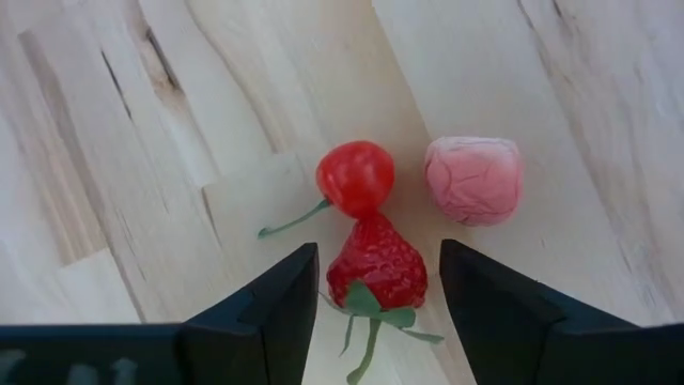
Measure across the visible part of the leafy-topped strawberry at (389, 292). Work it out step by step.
Real size ≈ 2.8 cm
Edge pixels: (333, 306), (426, 284)
Size in the image = √((426 − 333)² + (306 − 284)²) = 96 px
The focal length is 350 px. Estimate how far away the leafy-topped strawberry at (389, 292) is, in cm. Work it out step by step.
Depth = focal length × real size / size in the image = 350 × 2.8 / 96 = 10.2 cm
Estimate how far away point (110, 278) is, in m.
0.14
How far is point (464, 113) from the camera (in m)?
0.12
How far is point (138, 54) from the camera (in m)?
0.13
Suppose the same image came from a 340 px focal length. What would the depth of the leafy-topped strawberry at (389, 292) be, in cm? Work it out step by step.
Depth = focal length × real size / size in the image = 340 × 2.8 / 96 = 9.9 cm
